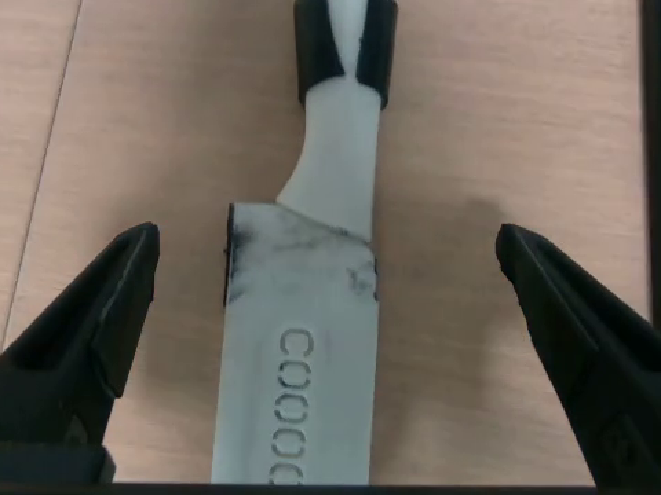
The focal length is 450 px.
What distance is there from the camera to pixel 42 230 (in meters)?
0.158

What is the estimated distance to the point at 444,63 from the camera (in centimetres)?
16.1

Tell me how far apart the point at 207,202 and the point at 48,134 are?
67mm

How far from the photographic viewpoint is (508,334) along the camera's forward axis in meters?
0.151

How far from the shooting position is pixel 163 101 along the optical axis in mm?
161

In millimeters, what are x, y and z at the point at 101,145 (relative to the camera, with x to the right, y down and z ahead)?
(-85, -38, 161)

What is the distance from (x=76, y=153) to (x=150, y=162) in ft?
0.095

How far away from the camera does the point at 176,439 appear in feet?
0.489

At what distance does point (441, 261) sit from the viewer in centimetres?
15.3

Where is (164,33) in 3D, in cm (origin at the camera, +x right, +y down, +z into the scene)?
(-6.1, -7.9, 16.1)

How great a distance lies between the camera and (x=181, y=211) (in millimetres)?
159

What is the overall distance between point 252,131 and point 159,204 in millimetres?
43

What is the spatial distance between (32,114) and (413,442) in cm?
18.1

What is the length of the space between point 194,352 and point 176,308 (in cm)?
1.6

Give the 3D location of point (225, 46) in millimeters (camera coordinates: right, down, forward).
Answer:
(-39, -74, 162)

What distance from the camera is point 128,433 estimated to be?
0.149 metres

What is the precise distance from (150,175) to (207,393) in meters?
0.081

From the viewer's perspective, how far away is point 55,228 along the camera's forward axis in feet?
0.520
